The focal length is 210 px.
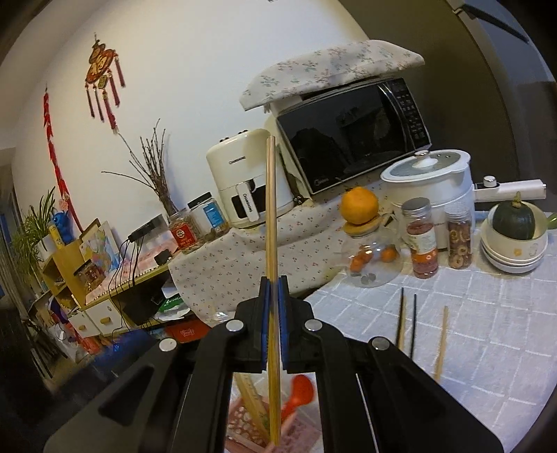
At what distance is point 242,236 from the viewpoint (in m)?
0.677

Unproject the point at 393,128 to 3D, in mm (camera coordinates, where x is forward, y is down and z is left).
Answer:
(508, -302, -349)

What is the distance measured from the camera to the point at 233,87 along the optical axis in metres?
0.783

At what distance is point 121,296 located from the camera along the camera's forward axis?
82.9 cm

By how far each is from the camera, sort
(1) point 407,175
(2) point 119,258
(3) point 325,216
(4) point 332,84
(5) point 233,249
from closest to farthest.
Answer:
(1) point 407,175, (4) point 332,84, (3) point 325,216, (5) point 233,249, (2) point 119,258

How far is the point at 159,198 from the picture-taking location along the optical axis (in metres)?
0.857

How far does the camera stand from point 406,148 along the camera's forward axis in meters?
0.525

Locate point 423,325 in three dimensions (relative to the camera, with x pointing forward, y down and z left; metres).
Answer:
(0.252, 0.148, -0.233)

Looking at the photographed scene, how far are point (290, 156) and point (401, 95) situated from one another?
16.15 inches

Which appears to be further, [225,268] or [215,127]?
[215,127]

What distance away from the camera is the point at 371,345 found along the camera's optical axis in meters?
0.065

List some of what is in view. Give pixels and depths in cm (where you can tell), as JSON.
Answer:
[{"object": "red spoon", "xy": [298, 396], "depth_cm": 13.8}, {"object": "tablecloth", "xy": [470, 348]}, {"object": "pink basket", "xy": [244, 423]}, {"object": "microwave", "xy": [352, 136], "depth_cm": 52.8}, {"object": "wooden chopstick", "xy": [271, 216]}, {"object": "green squash", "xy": [515, 223]}]

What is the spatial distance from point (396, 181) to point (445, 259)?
0.197 meters

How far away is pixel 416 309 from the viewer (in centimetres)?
28.6

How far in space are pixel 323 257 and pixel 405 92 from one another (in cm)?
60.3

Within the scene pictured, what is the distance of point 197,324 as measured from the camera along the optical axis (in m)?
0.879

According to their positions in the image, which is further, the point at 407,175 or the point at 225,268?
the point at 225,268

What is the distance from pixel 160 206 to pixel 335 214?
80.7 centimetres
